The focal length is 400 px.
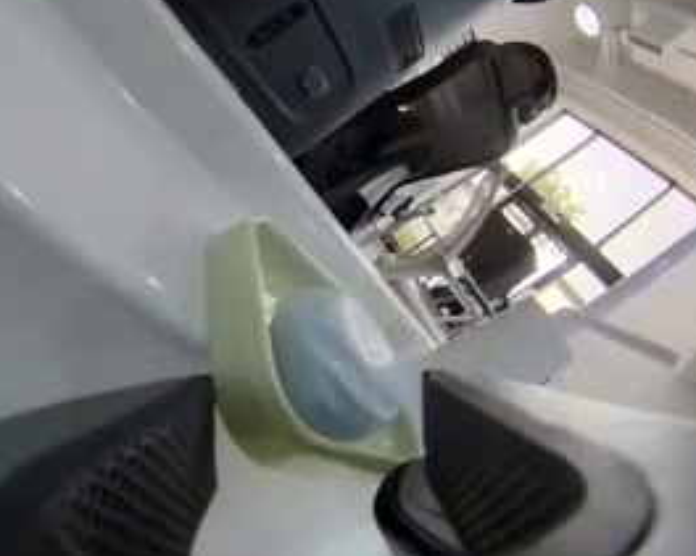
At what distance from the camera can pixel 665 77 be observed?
4465 millimetres

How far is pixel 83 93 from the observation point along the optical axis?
9.8 cm

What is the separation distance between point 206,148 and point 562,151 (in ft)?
22.225

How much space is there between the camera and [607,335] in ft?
0.804

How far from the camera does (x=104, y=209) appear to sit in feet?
0.303

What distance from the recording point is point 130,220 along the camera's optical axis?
10.1 centimetres

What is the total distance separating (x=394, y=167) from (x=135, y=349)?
106.2 centimetres

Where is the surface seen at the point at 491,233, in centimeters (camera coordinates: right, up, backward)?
(101.8, 29.4, -273.7)

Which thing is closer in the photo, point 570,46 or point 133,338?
point 133,338

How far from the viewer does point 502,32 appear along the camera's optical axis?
528.0 cm

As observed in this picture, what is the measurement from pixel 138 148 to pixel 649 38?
20.434ft

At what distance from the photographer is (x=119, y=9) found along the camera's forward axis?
0.105 metres

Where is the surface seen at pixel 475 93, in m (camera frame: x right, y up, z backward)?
(0.345, 0.473, -0.944)

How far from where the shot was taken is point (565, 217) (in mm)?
5362

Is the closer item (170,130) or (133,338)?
(133,338)

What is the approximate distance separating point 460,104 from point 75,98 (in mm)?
1034

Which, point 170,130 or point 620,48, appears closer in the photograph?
point 170,130
